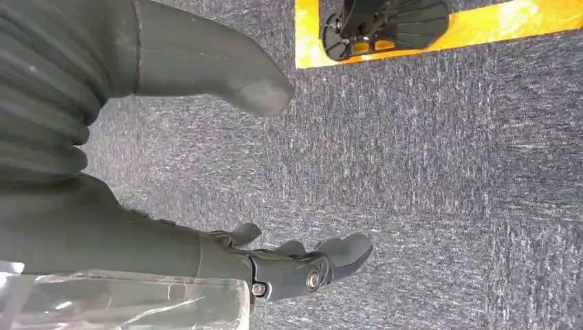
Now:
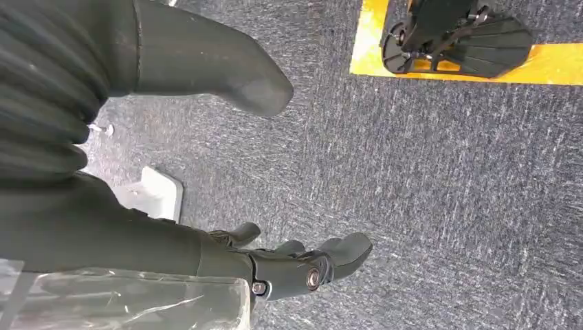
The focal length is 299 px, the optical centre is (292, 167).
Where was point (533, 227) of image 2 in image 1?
[487, 172]
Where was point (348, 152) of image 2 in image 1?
[311, 144]
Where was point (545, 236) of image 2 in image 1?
[498, 177]
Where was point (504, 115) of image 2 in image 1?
[441, 78]
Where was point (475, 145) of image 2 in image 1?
[423, 110]
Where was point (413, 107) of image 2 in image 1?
[361, 88]
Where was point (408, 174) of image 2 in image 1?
[370, 151]
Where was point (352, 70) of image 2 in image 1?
[298, 65]
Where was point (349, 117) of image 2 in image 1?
[304, 110]
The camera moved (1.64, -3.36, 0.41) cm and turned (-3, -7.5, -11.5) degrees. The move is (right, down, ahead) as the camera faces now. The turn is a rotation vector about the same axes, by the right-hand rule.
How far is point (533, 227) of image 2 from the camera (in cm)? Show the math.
Match in image 1: (487, 172)
Lens distortion: small
Without the rotation = (487, 172) rotated by (3, 7.5, 11.5) degrees = (543, 203)
Disparity in y = 203 − 227 = -24 px
Pixels from centre = 203 − 167 = 36 px
Depth = (focal length × move down − pixels from centre × move ahead) / disparity = (299 × (-3.36) − 36 × 0.41) / (-24) = (-1004.64 − 14.76) / (-24) = -1019.4 / (-24) = 42.5 cm
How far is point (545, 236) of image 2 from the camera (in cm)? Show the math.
Match in image 1: (498, 177)
Lens distortion: small
Without the rotation = (498, 177) rotated by (3, 7.5, 11.5) degrees = (555, 211)
Disparity in y = 211 − 236 = -25 px
Pixels from centre = 211 − 167 = 44 px
Depth = (focal length × move down − pixels from centre × move ahead) / disparity = (299 × (-3.36) − 44 × 0.41) / (-25) = (-1004.64 − 18.04) / (-25) = -1022.68 / (-25) = 40.9 cm
